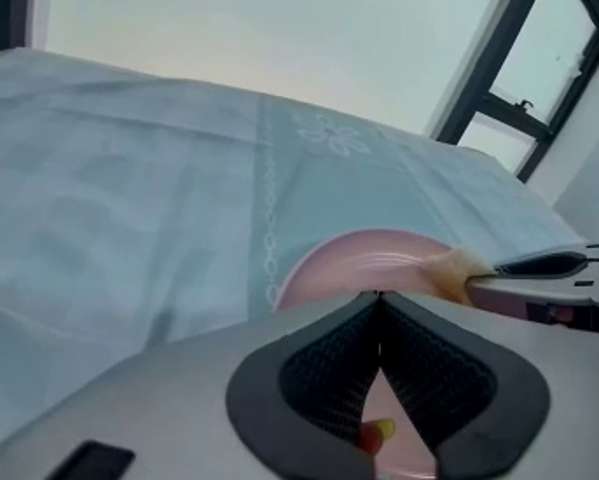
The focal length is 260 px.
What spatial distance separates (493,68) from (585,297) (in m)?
1.129

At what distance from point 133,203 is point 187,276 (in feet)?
0.313

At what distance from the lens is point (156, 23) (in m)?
0.604

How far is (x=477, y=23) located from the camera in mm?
636

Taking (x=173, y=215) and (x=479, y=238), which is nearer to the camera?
(x=173, y=215)

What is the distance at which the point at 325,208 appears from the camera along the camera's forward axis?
0.316 m

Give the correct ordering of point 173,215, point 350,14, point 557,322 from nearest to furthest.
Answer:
point 557,322, point 173,215, point 350,14

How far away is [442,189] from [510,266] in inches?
11.46

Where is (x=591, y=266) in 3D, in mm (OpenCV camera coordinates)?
(188, 34, 114)

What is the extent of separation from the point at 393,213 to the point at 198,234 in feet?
0.781

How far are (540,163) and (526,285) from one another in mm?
1787

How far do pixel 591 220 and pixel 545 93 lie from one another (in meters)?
1.124

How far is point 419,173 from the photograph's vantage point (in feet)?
1.495

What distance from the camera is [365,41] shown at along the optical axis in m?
0.702

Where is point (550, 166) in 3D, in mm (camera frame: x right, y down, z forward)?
(1547, -366, 1120)

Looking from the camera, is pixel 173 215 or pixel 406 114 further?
pixel 406 114

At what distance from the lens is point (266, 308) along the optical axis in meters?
0.214

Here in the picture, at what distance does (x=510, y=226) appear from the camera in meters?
0.396

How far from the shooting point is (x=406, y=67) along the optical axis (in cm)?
78.6

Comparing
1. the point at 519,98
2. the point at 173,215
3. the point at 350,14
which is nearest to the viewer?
the point at 173,215

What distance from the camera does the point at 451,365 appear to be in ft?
0.216

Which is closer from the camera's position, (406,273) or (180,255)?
(180,255)

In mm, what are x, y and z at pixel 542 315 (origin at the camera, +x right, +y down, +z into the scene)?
(147, 60, 128)
